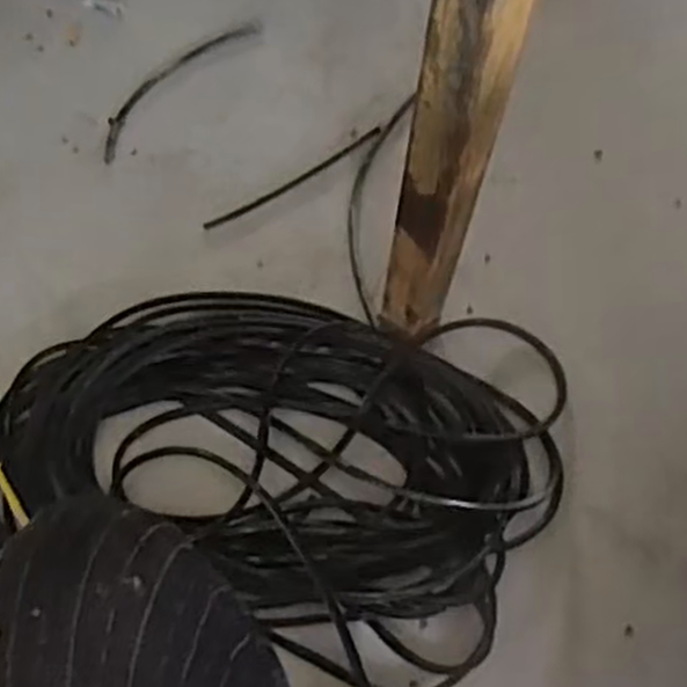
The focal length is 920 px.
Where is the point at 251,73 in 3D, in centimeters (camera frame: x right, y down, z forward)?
(-11.2, -32.9, 111.1)

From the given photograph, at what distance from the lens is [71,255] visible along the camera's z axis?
0.998 meters

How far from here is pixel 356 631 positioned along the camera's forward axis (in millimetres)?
858

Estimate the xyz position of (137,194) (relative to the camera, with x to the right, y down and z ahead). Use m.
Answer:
(-0.235, -0.170, 1.035)

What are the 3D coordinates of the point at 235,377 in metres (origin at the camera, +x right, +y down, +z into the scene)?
(-0.111, 0.034, 0.942)

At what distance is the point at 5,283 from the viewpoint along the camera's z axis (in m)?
0.984

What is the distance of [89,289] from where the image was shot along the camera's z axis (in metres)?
0.980

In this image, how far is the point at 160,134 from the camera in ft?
3.526

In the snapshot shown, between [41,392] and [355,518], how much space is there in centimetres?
34.0

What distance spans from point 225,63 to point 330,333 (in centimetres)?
40.0

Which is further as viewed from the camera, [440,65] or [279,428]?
[279,428]

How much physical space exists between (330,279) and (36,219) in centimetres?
34.0

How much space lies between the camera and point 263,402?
0.931m

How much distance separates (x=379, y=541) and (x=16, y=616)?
21.65 inches

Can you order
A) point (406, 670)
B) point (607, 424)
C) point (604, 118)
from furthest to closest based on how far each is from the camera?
point (604, 118) → point (607, 424) → point (406, 670)

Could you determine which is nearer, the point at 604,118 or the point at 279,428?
the point at 279,428

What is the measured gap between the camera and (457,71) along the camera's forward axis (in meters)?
0.590

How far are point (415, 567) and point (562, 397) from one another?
23.1 centimetres

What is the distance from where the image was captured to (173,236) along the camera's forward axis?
3.320 ft

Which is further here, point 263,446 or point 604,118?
point 604,118

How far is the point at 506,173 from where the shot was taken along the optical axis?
1.064 metres

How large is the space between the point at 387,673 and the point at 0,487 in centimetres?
41.1

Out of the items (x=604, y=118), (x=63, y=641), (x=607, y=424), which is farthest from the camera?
(x=604, y=118)
